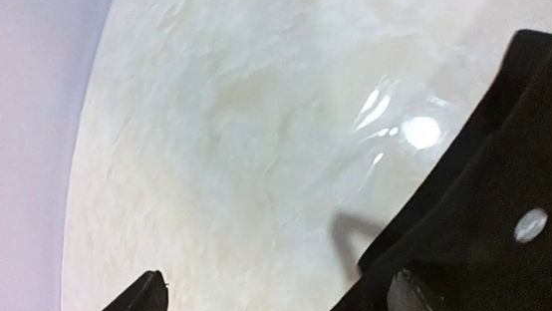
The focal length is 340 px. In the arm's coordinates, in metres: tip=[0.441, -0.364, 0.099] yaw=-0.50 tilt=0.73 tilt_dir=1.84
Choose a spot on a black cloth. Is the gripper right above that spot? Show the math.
Black cloth: at (523, 155)
Where the gripper would land: (370, 224)
Offset right in the image ≈ 0.070 m
Offset up in the image ≈ 0.041 m
Image right, in the arm's axes = (cos(yaw), sin(yaw)) = (cos(-0.50), sin(-0.50)) = (0.878, -0.479)
Image up, in the arm's axes = (-sin(yaw), cos(yaw)) = (0.479, 0.878)
Move = offset right × image right + offset up × image up = 0.070 × (0.878, -0.479) + 0.041 × (0.479, 0.878) = (0.081, 0.002) m
New position = tip + move = (0.441, -0.364) + (0.081, 0.002) = (0.522, -0.362) m
Distance to move = √(0.081² + 0.002²) = 0.081 m
Lined up (within 0.02 m)? 0.081 ≥ 0.02, so no
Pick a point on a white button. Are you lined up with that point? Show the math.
White button: at (532, 222)
Where the gripper would land: (370, 224)
Offset right in the image ≈ 0.075 m
Offset up in the image ≈ 0.018 m
Image right, in the arm's axes = (cos(yaw), sin(yaw)) = (cos(-0.50), sin(-0.50)) = (0.878, -0.479)
Image up, in the arm's axes = (-sin(yaw), cos(yaw)) = (0.479, 0.878)
Move = offset right × image right + offset up × image up = 0.075 × (0.878, -0.479) + 0.018 × (0.479, 0.878) = (0.074, -0.020) m
New position = tip + move = (0.441, -0.364) + (0.074, -0.020) = (0.515, -0.384) m
Distance to move = √(0.074² + (-0.020)²) = 0.077 m
Lined up (within 0.02 m)? 0.077 ≥ 0.02, so no
